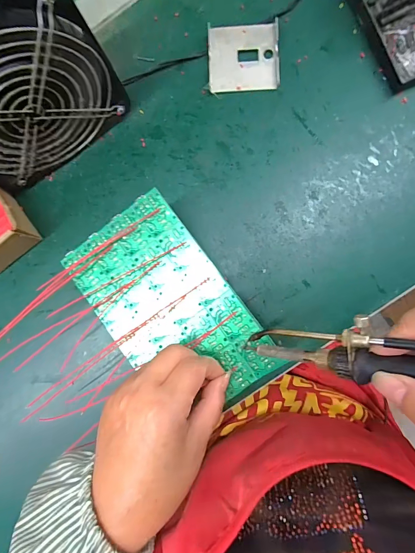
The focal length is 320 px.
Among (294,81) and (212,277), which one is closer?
(212,277)

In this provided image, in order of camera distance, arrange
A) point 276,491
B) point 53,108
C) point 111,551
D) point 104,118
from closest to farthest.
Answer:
point 111,551 → point 276,491 → point 53,108 → point 104,118

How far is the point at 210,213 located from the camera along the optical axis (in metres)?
0.322

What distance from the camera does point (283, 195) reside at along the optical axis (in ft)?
1.039

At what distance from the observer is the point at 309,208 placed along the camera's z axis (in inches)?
12.29

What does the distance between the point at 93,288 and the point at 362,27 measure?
361mm

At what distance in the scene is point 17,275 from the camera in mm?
336

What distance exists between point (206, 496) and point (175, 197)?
10.23 inches

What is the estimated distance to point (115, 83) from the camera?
0.952 ft

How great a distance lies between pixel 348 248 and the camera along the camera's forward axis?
0.307m

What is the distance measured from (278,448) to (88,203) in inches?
11.29

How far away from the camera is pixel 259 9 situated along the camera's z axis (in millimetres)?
328

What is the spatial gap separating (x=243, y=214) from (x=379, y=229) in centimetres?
13.1

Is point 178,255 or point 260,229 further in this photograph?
point 260,229

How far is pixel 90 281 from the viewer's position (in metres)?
0.271

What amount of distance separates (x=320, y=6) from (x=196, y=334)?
13.80 inches

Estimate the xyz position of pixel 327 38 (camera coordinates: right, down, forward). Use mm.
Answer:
(121, -241, 322)

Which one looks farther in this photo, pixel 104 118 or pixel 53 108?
pixel 104 118

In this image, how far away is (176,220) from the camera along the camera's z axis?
266mm

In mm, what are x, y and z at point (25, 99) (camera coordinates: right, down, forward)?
(-142, -138, 248)

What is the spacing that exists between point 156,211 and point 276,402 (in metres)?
0.230

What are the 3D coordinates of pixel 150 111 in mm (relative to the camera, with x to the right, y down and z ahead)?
(-60, -172, 333)

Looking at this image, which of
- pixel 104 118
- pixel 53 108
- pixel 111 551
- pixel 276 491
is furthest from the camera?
pixel 104 118
